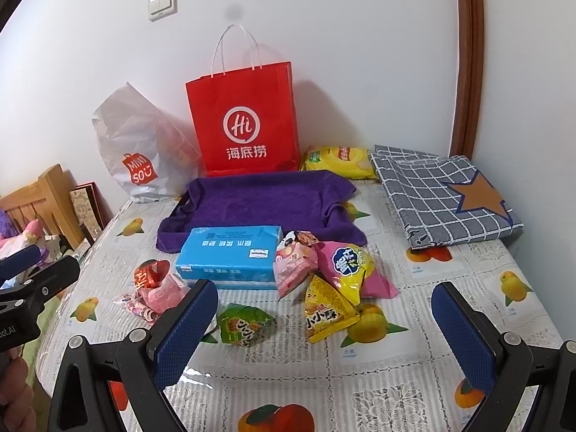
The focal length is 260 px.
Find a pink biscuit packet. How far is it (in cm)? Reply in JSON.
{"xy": [295, 263], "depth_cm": 29.1}
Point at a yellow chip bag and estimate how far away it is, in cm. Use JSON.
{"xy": [348, 162], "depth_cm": 60.2}
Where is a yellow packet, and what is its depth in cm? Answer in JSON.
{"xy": [329, 313], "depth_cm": 29.5}
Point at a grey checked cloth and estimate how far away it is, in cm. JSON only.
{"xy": [414, 179], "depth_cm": 56.3}
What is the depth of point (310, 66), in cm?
56.1
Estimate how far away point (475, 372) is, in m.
0.062
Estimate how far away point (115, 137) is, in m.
0.409
